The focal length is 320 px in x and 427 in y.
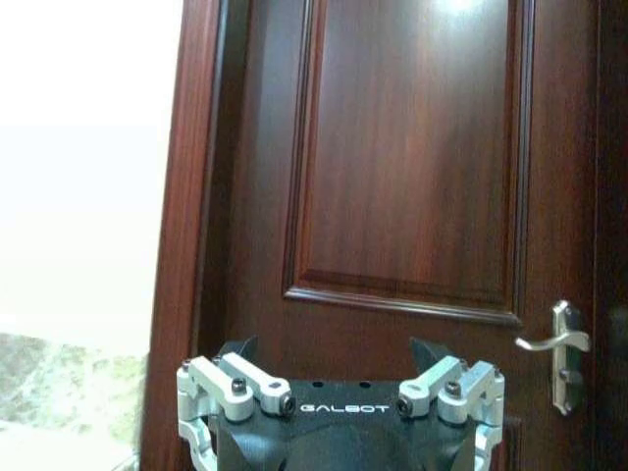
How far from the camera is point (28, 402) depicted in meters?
0.533

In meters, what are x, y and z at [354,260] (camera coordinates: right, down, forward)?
(0.071, 0.034, 0.614)

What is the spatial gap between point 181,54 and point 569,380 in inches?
31.43

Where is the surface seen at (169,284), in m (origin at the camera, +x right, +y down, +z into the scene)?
(-0.246, 0.059, 0.527)

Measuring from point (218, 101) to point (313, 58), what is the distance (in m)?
0.213

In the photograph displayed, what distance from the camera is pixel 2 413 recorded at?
53.6cm

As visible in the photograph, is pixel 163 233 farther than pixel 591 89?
No

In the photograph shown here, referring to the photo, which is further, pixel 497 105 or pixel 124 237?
pixel 497 105

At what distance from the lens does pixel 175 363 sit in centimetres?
51.6

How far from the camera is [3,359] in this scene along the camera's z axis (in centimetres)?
54.5

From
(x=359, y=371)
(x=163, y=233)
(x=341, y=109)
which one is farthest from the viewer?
(x=341, y=109)

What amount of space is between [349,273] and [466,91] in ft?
1.147

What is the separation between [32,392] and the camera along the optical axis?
53.5cm

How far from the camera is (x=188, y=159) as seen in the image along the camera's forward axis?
21.26 inches

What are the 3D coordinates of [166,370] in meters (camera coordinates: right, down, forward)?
(-0.247, 0.164, 0.517)

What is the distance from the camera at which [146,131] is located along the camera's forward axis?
581 mm

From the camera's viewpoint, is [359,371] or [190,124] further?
[359,371]

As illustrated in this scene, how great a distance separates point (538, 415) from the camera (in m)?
0.555

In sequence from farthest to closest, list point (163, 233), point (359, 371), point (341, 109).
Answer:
point (341, 109) → point (359, 371) → point (163, 233)

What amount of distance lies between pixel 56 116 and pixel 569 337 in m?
0.962

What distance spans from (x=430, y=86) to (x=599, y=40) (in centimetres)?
30.8

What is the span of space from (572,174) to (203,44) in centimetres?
69.1

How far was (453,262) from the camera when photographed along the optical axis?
59.6 centimetres
